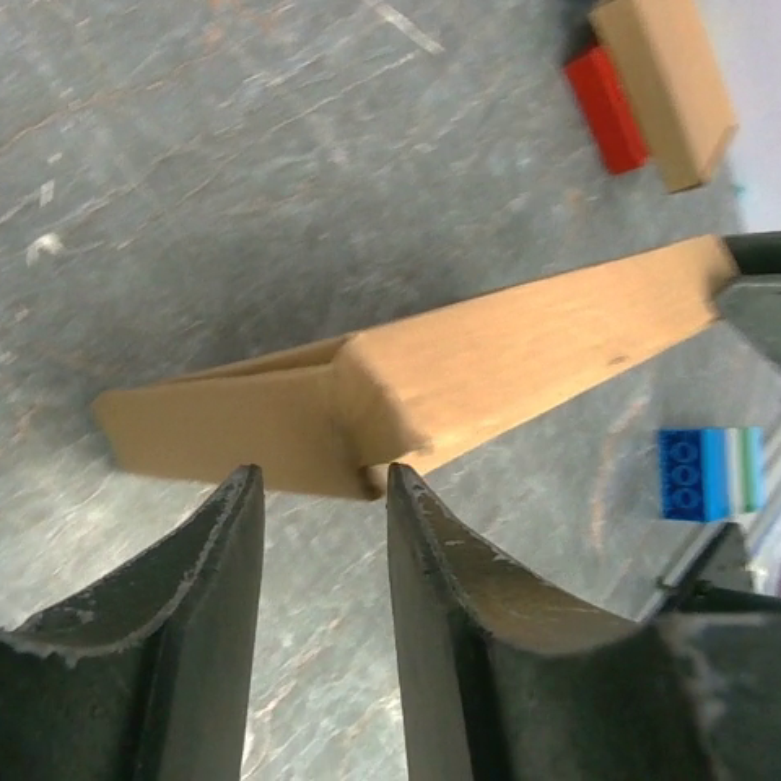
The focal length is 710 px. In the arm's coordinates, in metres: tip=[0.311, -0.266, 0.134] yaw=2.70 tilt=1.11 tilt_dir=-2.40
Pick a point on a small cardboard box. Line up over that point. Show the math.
Small cardboard box: pixel (404, 391)
Where the gripper would land: (108, 474)
Offset right in the image ≈ 0.010 m
Offset up in the image ≈ 0.018 m
Image right, in the arm's axes = (cos(yaw), sin(yaw)) = (cos(2.70), sin(2.70)) = (-0.904, 0.427)
Image up, in the arm's axes = (-sin(yaw), cos(yaw)) = (-0.427, -0.904)
Move = offset right × image right + offset up × image up = 0.010 × (-0.904, 0.427) + 0.018 × (-0.427, -0.904) = (-0.017, -0.012) m
New position = tip + move = (0.311, -0.266) + (-0.017, -0.012) = (0.294, -0.278) m
Length of the move = √((-0.017)² + (-0.012)²) = 0.021 m
Lined up before moving (within 0.02 m)? 0.021 ≥ 0.02, so no
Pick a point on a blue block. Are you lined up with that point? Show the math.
Blue block: pixel (692, 446)
Where the gripper would land: (108, 474)
Offset right in the image ≈ 0.404 m
Offset up in the image ≈ 0.014 m
Image right, in the arm's axes = (cos(yaw), sin(yaw)) = (cos(2.70), sin(2.70)) = (-0.904, 0.427)
Image up, in the arm's axes = (-sin(yaw), cos(yaw)) = (-0.427, -0.904)
Move = offset right × image right + offset up × image up = 0.404 × (-0.904, 0.427) + 0.014 × (-0.427, -0.904) = (-0.371, 0.160) m
New position = tip + move = (0.311, -0.266) + (-0.371, 0.160) = (-0.060, -0.106) m
Length of the move = √((-0.371)² + 0.160²) = 0.404 m
Lined up (within 0.02 m)? 0.404 ≥ 0.02, so no
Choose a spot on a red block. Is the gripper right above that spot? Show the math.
Red block: pixel (591, 74)
Where the gripper would land: (108, 474)
Offset right in the image ≈ 0.292 m
Offset up in the image ≈ 0.244 m
Image right, in the arm's axes = (cos(yaw), sin(yaw)) = (cos(2.70), sin(2.70)) = (-0.904, 0.427)
Image up, in the arm's axes = (-sin(yaw), cos(yaw)) = (-0.427, -0.904)
Move = offset right × image right + offset up × image up = 0.292 × (-0.904, 0.427) + 0.244 × (-0.427, -0.904) = (-0.368, -0.096) m
New position = tip + move = (0.311, -0.266) + (-0.368, -0.096) = (-0.057, -0.362) m
Length of the move = √((-0.368)² + (-0.096)²) = 0.380 m
Lined up (within 0.02 m)? 0.380 ≥ 0.02, so no
